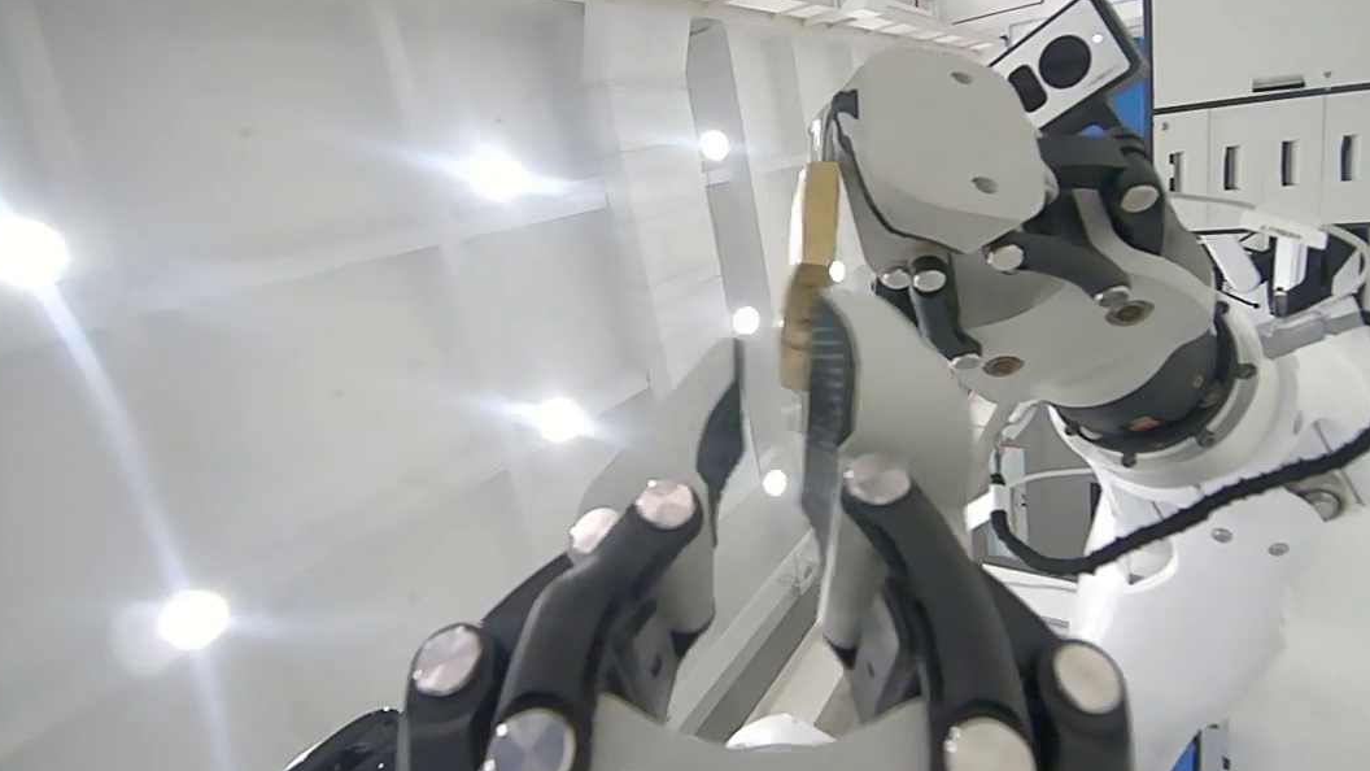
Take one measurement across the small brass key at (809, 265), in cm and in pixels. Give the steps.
Physical span ~ 5.5 cm
Opposite edges: (796, 392), (821, 161)
Span in the image = sqrt((821 - 796)**2 + (392 - 161)**2) = 232 px
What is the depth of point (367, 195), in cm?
264.6
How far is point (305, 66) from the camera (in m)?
2.446
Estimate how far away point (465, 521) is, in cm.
307.8
